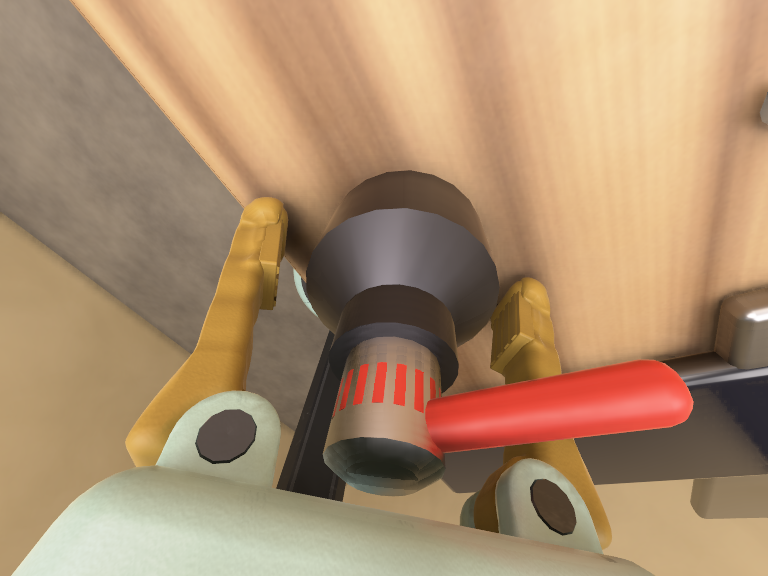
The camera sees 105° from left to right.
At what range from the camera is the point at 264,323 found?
1293mm

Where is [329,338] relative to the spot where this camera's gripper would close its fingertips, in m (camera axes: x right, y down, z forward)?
(-0.150, 0.143, 0.637)

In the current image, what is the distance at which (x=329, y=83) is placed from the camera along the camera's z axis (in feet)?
0.318

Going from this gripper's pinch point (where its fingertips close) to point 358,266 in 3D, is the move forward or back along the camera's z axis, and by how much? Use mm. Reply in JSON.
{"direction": "back", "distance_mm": 49}

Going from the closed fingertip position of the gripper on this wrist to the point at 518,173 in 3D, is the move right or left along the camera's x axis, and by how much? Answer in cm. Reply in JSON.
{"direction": "right", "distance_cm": 4.3}

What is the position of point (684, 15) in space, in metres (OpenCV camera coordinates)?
(0.081, -0.073, 0.079)

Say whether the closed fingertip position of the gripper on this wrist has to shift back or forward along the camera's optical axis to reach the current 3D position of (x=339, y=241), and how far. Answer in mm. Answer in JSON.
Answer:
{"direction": "back", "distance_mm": 46}

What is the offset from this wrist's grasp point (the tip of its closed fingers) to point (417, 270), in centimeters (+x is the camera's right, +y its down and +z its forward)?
(0.3, 0.5, -5.2)

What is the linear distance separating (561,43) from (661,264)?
9.8 centimetres

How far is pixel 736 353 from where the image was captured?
0.134 meters

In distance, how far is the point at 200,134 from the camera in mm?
111

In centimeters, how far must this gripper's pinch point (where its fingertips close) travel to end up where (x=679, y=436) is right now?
19.4

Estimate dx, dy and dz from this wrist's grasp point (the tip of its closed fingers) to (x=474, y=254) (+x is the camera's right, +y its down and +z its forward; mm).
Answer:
(20, 0, -47)

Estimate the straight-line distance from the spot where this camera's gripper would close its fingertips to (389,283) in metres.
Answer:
0.053

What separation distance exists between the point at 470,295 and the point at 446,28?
0.257 feet

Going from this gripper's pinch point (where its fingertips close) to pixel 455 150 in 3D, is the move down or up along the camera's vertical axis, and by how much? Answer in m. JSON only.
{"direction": "up", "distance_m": 0.039}

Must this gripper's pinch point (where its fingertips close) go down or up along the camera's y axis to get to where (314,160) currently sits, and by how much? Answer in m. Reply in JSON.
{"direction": "up", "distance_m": 0.038}

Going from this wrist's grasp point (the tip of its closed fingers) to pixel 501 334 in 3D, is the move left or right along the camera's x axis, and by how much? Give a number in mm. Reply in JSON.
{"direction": "right", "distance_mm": 41}

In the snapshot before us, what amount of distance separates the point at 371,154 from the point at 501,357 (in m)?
0.090

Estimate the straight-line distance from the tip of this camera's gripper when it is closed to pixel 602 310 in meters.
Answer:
0.102
